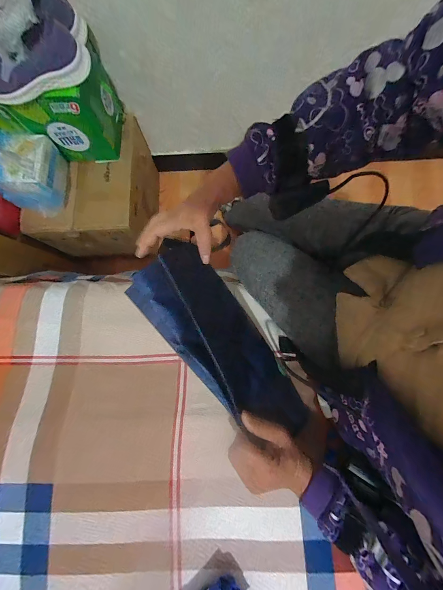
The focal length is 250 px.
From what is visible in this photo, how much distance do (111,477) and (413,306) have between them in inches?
20.15

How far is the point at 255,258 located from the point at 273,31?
1.937 feet

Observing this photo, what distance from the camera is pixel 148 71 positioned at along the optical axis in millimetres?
684

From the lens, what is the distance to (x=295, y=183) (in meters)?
0.298

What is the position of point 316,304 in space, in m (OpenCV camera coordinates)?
(0.164, 0.017, 0.429)

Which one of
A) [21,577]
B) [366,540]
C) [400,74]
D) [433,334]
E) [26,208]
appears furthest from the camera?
[26,208]

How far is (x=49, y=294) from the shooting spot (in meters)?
0.533

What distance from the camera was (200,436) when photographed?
1.456 feet

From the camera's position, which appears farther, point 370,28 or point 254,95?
point 254,95

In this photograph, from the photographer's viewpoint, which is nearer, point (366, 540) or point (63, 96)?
point (366, 540)

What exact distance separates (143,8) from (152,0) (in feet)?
0.084

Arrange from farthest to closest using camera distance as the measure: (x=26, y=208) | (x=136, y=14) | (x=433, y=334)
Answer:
1. (x=26, y=208)
2. (x=136, y=14)
3. (x=433, y=334)

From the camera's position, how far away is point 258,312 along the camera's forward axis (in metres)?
0.520

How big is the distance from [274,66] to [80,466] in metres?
1.037

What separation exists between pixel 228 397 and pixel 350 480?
19.8 cm

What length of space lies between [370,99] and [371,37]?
643 millimetres

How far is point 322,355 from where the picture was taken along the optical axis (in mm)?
416

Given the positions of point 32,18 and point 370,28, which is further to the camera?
point 370,28

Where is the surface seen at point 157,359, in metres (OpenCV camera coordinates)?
(-0.127, 0.130, 0.492)

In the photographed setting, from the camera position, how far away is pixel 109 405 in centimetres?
45.0

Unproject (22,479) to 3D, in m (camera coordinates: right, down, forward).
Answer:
(-0.340, 0.315, 0.422)

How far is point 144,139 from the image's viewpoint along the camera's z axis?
0.910m

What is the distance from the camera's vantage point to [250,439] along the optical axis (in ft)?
1.063
